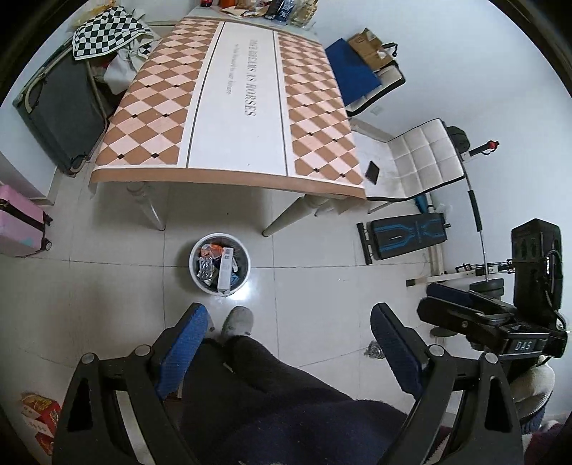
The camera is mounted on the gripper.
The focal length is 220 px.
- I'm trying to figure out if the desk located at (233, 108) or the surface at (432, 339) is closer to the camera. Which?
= desk located at (233, 108)
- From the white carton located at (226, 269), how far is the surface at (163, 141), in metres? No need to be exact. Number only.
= 0.57
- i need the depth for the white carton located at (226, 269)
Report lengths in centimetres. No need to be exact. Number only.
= 85
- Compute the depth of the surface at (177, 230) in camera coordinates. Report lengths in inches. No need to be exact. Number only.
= 40
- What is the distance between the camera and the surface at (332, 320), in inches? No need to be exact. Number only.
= 50
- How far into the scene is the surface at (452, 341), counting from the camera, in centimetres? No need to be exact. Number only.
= 162
